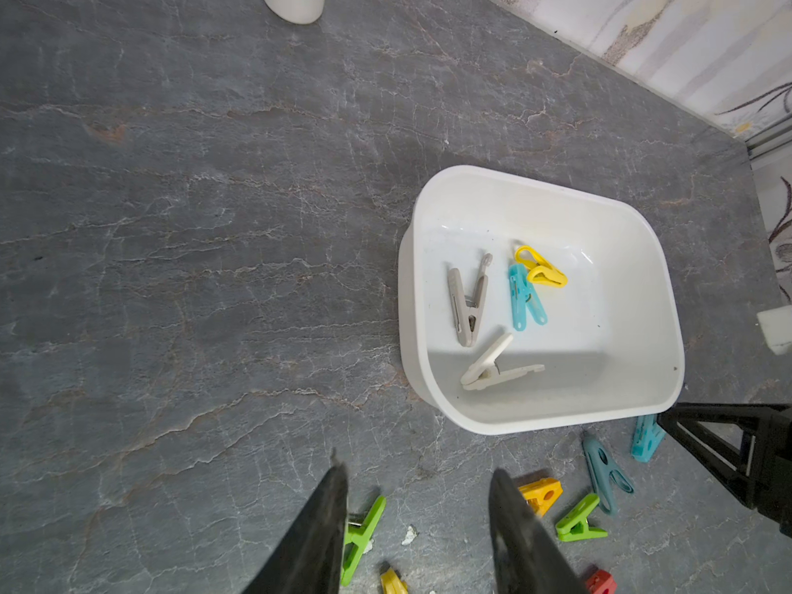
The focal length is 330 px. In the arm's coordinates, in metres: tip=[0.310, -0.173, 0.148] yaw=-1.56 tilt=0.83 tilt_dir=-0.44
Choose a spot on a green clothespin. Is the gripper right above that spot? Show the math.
Green clothespin: at (361, 535)
Spot straight below the gripper: (325, 428)
Error right in the picture ~ 0.023 m
Error up in the picture ~ -0.057 m
Picture right, in the arm's axes = (cos(yaw), sin(yaw)) = (cos(-1.56), sin(-1.56)) = (0.011, -1.000)
Picture up, in the arm's axes = (-sin(yaw), cos(yaw)) = (1.000, 0.011)
Move = error right * picture right + error up * picture up = 0.023 * (0.011, -1.000) + (-0.057) * (1.000, 0.011) = (-0.057, -0.024) m
Goal = tip + move = (0.310, -0.173) + (-0.057, -0.024) = (0.253, -0.197) m
Distance to move = sqrt((-0.057)**2 + (-0.024)**2) = 0.062 m
Lined up (within 0.02 m)? 0.062 >= 0.02, so no
